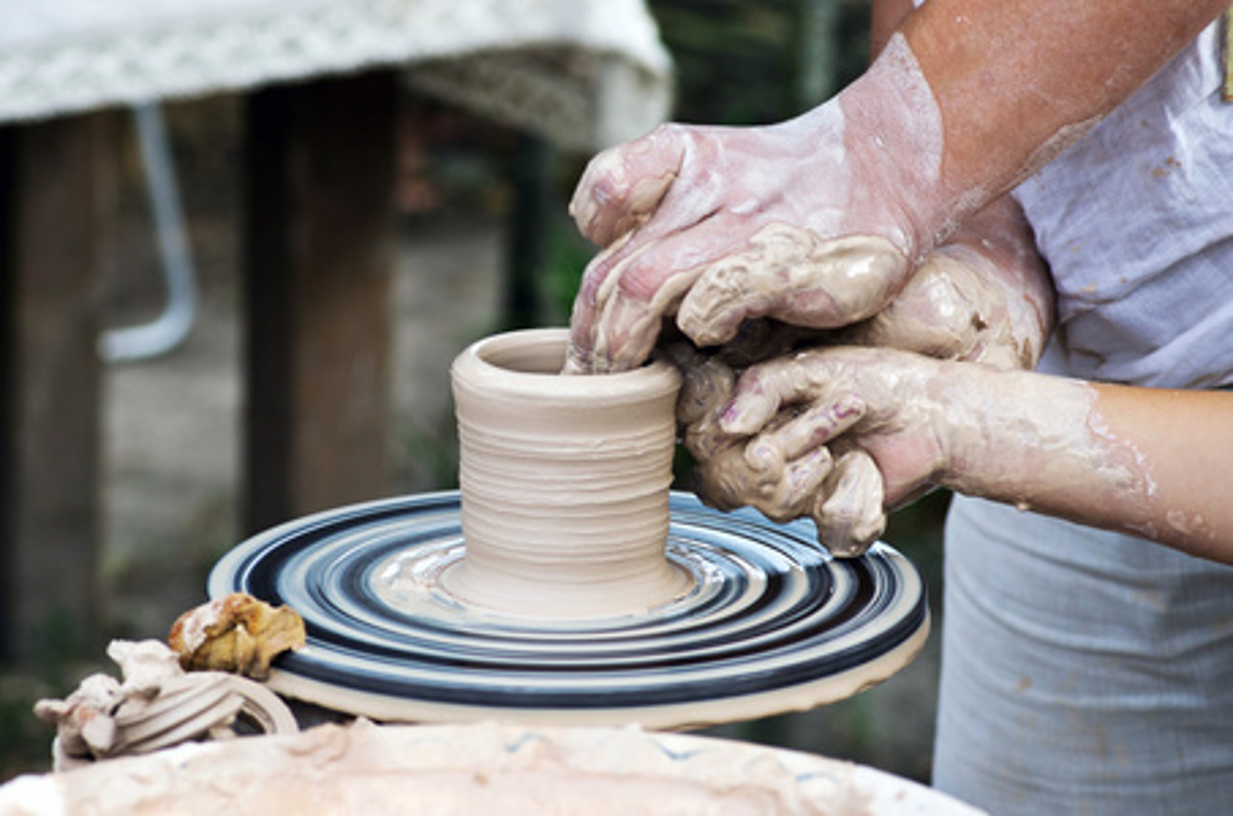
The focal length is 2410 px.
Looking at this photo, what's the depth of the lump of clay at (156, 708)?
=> 87.6 cm.
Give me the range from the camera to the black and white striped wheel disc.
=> 93.6 cm.
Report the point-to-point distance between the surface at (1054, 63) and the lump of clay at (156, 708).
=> 43.2 cm.
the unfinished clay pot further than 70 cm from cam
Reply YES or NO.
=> YES.
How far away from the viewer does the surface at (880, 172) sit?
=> 98.8 cm.
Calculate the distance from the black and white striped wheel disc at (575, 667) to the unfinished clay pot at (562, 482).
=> 9.1 cm.
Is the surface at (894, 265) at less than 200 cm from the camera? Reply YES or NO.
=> YES.
